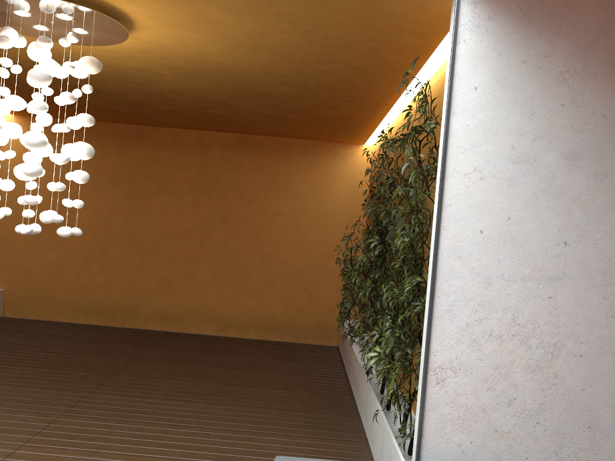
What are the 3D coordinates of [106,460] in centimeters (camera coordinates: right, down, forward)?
(-136, 155, 397)

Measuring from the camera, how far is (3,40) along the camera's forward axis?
145 inches

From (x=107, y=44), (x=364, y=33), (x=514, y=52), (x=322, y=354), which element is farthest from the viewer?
(x=322, y=354)

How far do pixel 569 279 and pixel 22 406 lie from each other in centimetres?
431

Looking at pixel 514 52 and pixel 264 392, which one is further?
pixel 264 392

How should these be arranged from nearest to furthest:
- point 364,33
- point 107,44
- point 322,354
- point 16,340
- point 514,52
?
1. point 514,52
2. point 364,33
3. point 107,44
4. point 16,340
5. point 322,354

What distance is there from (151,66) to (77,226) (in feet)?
13.9

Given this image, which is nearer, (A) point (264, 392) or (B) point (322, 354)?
(A) point (264, 392)

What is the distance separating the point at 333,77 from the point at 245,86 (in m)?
1.03

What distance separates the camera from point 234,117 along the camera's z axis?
24.3 feet

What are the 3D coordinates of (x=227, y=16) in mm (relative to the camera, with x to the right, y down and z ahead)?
(-513, -1373, 3776)

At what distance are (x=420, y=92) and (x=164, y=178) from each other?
235 inches

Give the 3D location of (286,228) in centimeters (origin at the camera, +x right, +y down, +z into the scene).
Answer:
(-32, -3, 873)

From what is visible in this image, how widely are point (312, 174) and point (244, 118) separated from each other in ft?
5.44

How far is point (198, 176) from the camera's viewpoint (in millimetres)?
8708

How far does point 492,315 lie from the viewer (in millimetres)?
3030

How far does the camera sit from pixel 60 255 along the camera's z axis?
28.5ft

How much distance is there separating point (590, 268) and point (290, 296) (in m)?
5.99

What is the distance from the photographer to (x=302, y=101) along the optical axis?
20.1 feet

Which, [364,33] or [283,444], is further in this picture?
[283,444]

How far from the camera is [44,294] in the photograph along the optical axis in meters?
8.69

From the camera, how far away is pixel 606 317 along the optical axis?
3037 millimetres

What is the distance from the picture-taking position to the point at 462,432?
3032mm
